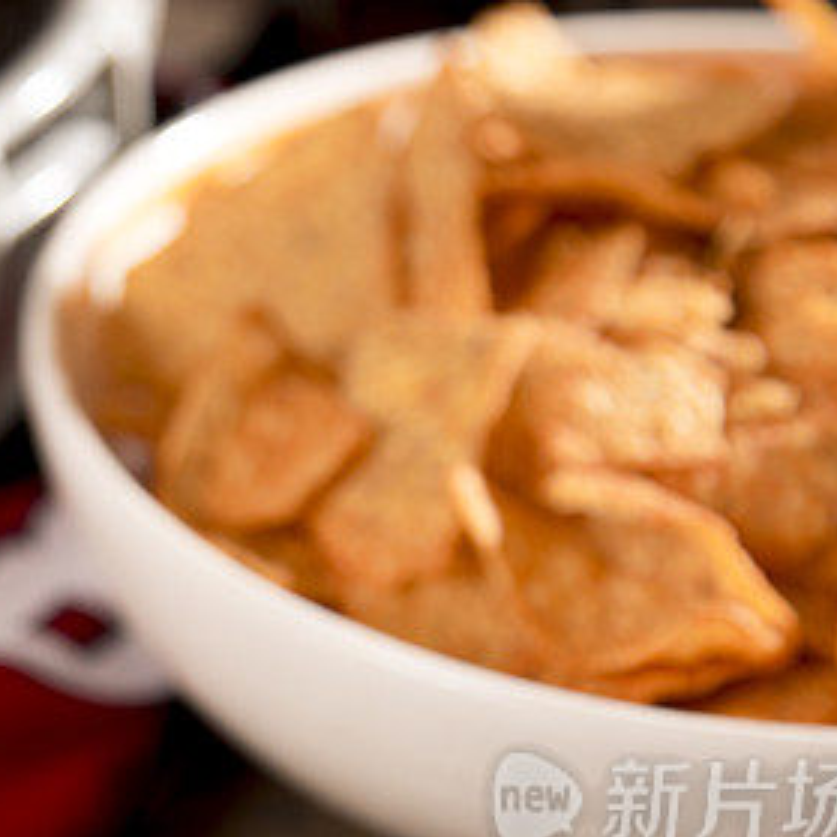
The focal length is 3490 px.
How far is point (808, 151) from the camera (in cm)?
56.0
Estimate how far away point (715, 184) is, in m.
0.551
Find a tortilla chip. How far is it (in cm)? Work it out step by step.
Pixel: (640, 589)
Endpoints: (502, 517), (784, 661)
Apparent size = sqrt((784 - 502)**2 + (661 - 517)**2) = 317 px
Real size ~ 4.5 cm
Depth = focal length * real size / apparent size = 3490 * 4.5 / 317 = 49.5 cm
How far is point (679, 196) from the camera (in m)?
0.540
